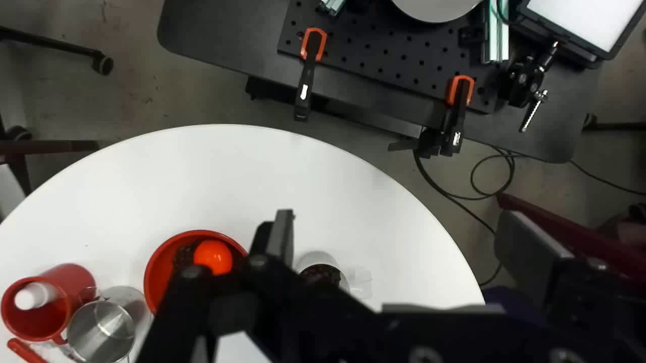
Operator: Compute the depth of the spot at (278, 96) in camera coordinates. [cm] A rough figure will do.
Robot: Its depth is about 139 centimeters.
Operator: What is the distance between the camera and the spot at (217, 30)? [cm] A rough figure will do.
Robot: I'd estimate 51 centimeters.
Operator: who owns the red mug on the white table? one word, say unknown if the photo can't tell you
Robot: Unknown
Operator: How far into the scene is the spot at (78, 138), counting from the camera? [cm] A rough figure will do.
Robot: Looks like 144 centimeters.
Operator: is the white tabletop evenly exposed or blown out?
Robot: The white tabletop is very bright and looks mostly blown out, with little surface detail.
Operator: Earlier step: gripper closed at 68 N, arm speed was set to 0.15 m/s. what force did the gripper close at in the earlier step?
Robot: 68 N
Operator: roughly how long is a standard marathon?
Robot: A standard marathon is about 42.2 km long.
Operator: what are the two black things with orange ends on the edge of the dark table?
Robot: They look like clamps gripping the edge of the dark table.
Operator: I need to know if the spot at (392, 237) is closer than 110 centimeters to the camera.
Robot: Yes
